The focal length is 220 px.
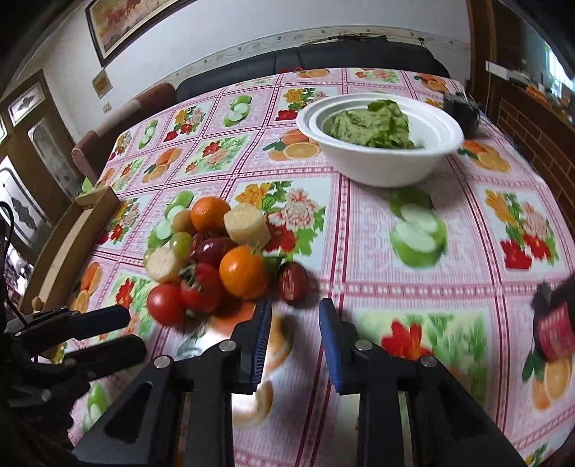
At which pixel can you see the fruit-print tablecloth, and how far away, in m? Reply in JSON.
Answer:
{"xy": [395, 287], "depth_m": 0.132}

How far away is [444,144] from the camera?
129mm

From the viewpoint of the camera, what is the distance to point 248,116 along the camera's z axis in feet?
1.061

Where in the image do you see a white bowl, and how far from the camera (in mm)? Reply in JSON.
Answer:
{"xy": [381, 169], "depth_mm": 148}

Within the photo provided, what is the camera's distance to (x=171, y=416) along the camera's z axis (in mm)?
46

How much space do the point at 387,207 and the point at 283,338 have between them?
0.434 ft

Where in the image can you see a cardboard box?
(72,244)

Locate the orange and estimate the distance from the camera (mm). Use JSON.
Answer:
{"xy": [243, 271], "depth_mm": 130}

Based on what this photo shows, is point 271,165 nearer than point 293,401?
No

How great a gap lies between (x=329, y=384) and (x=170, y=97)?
2063 millimetres

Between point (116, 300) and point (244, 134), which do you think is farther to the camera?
point (244, 134)

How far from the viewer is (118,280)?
18.9 cm

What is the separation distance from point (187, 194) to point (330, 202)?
6.89 inches

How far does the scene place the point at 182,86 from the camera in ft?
3.861

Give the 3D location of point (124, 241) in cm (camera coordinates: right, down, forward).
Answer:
(-21.8, -0.8, 22.6)

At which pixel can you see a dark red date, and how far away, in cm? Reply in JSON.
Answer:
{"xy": [293, 282], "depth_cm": 13.3}

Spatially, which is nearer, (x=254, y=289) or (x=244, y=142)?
(x=254, y=289)

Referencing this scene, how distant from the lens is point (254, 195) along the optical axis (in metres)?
0.213

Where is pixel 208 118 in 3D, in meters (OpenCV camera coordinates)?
(-0.161, -0.247, 0.347)

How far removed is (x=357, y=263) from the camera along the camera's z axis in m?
0.149

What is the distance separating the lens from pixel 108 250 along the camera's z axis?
0.225 metres

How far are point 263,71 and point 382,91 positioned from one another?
114.0cm
